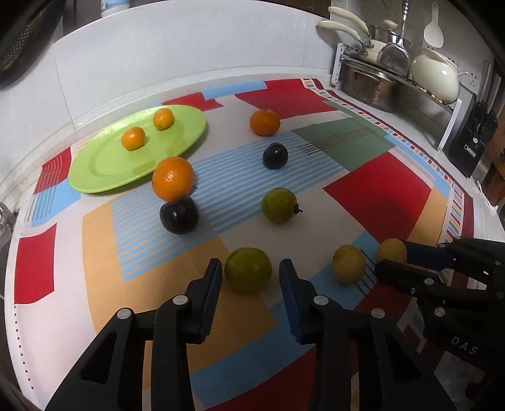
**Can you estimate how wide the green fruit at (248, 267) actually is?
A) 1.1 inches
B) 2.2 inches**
A

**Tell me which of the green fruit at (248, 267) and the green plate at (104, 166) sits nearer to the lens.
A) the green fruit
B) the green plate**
A

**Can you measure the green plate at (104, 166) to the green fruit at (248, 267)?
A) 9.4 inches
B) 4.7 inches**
A

